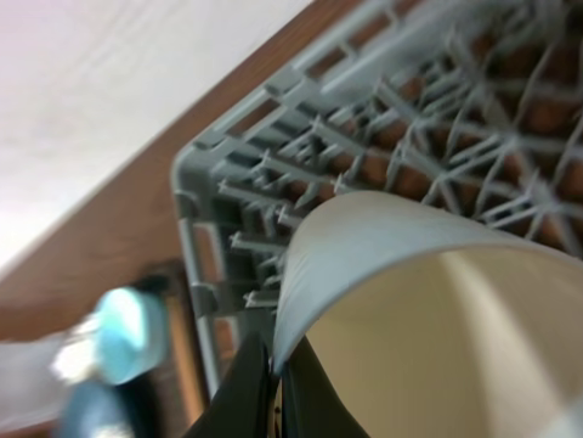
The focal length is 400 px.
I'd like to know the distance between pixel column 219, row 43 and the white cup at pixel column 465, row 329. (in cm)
I get 42.6cm.
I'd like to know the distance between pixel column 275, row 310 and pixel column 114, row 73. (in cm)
I get 33.3cm.
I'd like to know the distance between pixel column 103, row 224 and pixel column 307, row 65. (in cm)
I get 49.3cm.
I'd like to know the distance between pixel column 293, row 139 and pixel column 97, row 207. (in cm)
I get 43.7cm.
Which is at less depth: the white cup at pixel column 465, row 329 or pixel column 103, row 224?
The closer one is the white cup at pixel column 465, row 329.
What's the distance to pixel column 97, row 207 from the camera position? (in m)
0.673m.
